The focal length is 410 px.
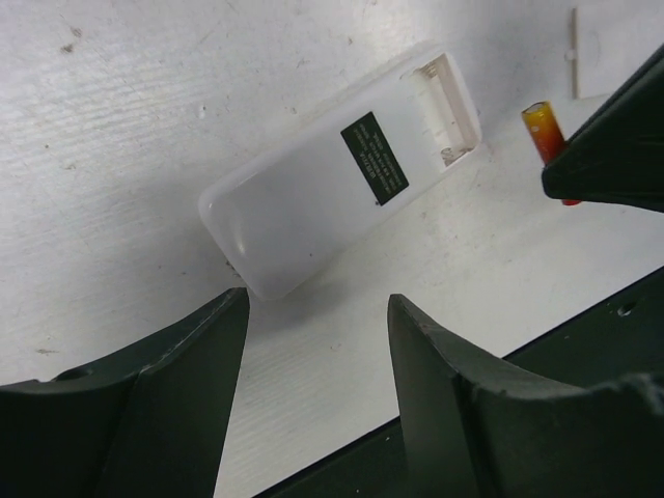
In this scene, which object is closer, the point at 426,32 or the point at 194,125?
the point at 194,125

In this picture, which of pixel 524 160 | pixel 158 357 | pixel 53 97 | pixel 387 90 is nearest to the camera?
pixel 158 357

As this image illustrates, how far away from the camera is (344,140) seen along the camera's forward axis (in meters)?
0.17

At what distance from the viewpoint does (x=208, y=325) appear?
10.7 centimetres

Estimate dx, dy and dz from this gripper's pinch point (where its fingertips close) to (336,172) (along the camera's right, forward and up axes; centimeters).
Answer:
(0.8, 1.9, 5.0)

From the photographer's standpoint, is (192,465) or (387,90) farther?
(387,90)

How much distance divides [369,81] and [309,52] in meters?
0.03

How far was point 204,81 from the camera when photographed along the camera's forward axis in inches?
6.24

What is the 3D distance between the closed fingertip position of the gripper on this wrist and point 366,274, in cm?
6.0

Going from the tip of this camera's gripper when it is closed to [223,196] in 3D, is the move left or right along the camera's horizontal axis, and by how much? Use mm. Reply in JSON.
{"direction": "left", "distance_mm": 36}

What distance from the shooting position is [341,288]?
200 mm

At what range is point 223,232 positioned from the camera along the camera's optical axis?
6.25 inches

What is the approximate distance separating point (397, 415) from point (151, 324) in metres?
0.14

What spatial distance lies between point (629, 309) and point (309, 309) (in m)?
0.25

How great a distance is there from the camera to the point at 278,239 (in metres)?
0.17

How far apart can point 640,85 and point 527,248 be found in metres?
0.14

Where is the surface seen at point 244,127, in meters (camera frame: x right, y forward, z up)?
(-0.035, 0.168, 0.052)

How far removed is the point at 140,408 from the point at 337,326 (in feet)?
0.46

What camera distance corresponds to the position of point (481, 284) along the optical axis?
0.768ft

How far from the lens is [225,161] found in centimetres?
16.8

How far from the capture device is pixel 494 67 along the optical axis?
0.21 metres

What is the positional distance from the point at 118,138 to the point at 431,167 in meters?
0.13

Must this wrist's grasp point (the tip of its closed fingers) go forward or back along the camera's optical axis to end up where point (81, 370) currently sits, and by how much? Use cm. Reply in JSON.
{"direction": "back", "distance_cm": 7.3}

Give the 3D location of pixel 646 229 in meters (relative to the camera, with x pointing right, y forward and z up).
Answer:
(0.221, 0.281, 0.017)

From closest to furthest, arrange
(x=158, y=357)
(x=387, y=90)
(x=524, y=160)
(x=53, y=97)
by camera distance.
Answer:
(x=158, y=357) → (x=53, y=97) → (x=387, y=90) → (x=524, y=160)

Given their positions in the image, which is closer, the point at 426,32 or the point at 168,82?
the point at 168,82

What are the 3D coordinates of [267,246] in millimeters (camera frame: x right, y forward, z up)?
(-25, 164, 3)
